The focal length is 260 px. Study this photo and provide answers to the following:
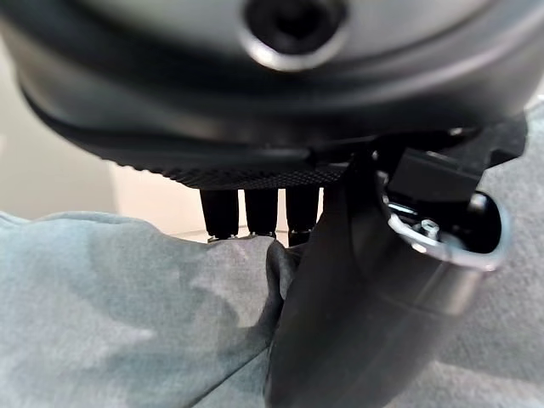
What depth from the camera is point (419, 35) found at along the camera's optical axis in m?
0.041

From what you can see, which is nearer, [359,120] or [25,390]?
[359,120]

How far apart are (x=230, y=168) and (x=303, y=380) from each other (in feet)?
0.229

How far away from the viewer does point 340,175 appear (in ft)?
0.244

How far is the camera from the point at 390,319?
0.199 feet

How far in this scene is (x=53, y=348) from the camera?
0.097 meters

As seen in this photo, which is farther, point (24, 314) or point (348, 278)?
point (24, 314)

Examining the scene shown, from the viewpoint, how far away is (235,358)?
8.5 cm

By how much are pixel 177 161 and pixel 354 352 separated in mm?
68

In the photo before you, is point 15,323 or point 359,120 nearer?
point 359,120

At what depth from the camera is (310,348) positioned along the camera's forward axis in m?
0.079

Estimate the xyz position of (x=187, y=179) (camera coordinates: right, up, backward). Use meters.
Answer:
(-0.030, 0.011, -0.080)

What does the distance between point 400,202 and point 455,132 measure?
0.019 meters

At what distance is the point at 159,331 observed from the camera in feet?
0.288

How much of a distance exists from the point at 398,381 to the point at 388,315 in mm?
27

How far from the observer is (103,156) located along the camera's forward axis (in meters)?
0.062

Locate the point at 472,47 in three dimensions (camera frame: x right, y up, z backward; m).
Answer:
(0.031, 0.028, -0.043)

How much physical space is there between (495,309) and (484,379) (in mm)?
24

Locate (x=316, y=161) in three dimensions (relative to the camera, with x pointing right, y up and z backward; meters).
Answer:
(0.008, 0.014, -0.066)

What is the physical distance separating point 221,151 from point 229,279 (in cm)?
4.9

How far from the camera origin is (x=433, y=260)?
0.052m
